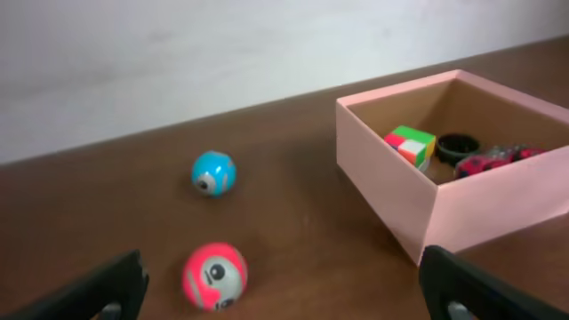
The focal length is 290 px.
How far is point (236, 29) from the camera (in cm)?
54.4
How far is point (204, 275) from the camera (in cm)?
23.8
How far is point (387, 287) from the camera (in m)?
0.266
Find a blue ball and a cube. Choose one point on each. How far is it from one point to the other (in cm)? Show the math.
Blue ball: pixel (214, 172), depth ≈ 37.3 cm
Cube: pixel (412, 141), depth ≈ 36.4 cm
Difference across the image ≈ 25.4 cm
Depth difference = 37.3 - 36.4 = 0.9 cm
Distance = √(difference across the image² + depth difference²) = √(25.4² + 0.9²) = 25.4 cm
